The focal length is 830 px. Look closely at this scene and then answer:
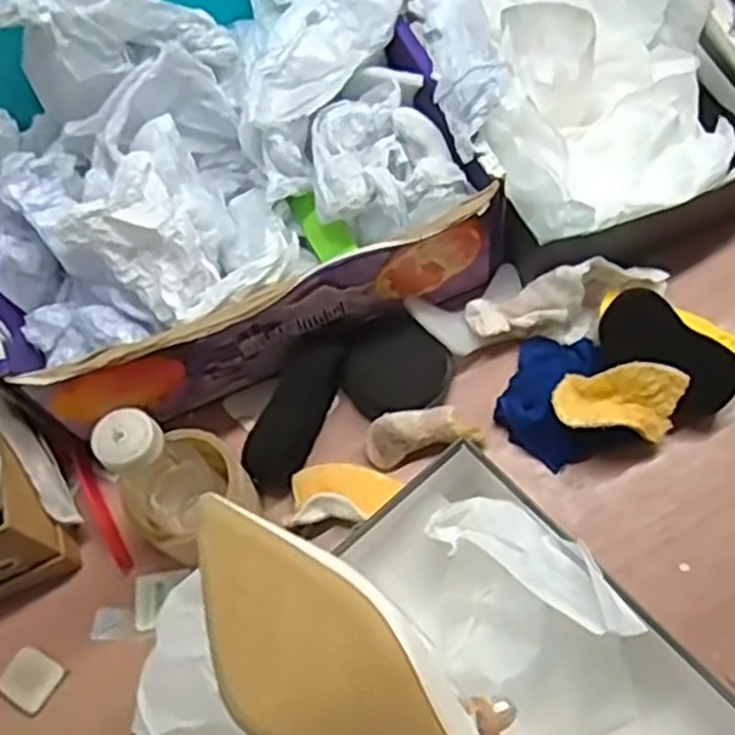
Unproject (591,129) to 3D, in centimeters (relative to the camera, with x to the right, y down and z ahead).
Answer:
(21.3, -22.3, 76.0)

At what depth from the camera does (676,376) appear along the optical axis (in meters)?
0.651

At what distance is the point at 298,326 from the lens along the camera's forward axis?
27.75 inches

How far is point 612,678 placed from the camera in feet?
1.873

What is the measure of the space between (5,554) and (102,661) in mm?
109

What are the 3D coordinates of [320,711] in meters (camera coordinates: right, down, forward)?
(-0.018, 0.143, 0.348)

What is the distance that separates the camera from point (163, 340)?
0.630 meters

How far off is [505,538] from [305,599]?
24.2 cm

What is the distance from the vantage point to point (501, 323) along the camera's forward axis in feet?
2.346

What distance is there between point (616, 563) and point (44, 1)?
598mm

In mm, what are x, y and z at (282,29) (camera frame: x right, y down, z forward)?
(-63, -270, 685)

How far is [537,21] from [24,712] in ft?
2.305

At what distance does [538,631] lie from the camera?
56.4 centimetres

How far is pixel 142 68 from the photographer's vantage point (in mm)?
692

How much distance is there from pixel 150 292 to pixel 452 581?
0.320 meters

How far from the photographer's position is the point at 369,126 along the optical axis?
70.2cm

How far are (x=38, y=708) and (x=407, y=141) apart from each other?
529mm

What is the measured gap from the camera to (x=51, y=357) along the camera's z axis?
68.3 cm
